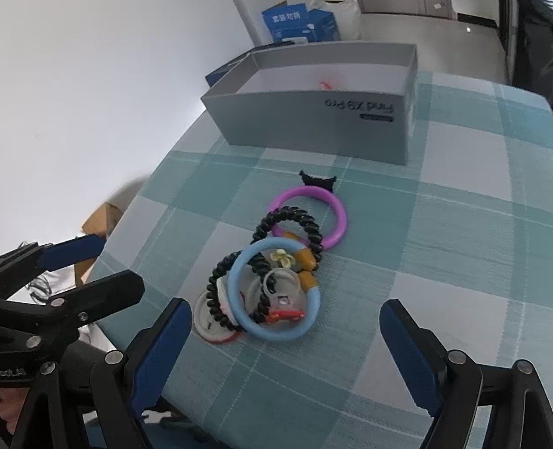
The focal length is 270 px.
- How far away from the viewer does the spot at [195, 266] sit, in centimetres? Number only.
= 20.0
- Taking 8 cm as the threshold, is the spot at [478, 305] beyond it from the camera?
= Yes.
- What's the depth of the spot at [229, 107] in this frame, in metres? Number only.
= 0.218
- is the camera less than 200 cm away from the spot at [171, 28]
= Yes.
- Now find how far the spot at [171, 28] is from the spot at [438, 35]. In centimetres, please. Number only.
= 159.4
